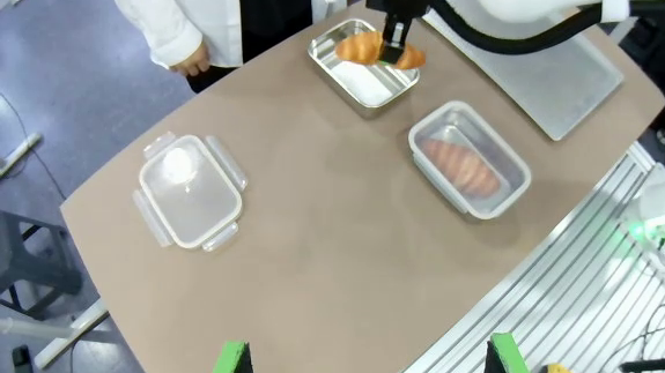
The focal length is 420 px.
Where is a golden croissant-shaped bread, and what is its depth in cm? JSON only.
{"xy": [460, 165], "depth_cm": 69.3}
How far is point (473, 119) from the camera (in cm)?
66.5
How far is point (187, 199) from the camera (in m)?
0.65
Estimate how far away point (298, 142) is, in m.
0.69
